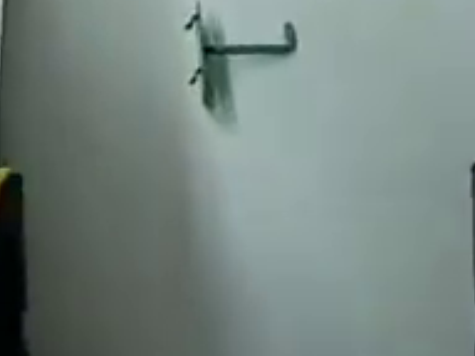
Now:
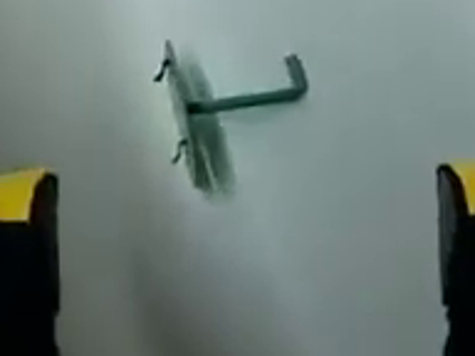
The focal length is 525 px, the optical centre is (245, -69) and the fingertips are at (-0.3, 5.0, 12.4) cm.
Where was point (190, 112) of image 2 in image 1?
[206, 52]
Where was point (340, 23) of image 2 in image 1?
[343, 12]
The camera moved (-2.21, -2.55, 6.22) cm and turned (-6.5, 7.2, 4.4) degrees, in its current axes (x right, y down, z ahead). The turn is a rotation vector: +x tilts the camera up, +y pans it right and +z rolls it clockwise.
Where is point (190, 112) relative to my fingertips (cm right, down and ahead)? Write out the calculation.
In image 1: (206, 52)
Lens distortion: small
Corrected for the turn = (206, 52) rotated by (6.5, -7.2, -4.4) degrees = (147, -3)
Disparity in y = -3 - 112 = -115 px
Pixels from centre = -3 - (-69) = 66 px
Depth = (focal length · move down - pixels from centre · move ahead) / disparity = (525 · (-2.55) - 66 · 6.22) / (-115) = (-1338.75 - 410.52) / (-115) = -1749.27 / (-115) = 15.2 cm
Right of the camera ≈ -1.7 cm
Down from the camera ≈ 5.5 cm
Offset = (right, down, depth) - fingertips = (-1.7, 5.5, 15.2) - (-0.3, 5.0, 12.4) = (-1.4, 0.5, 2.8) cm
Between the fingers? no
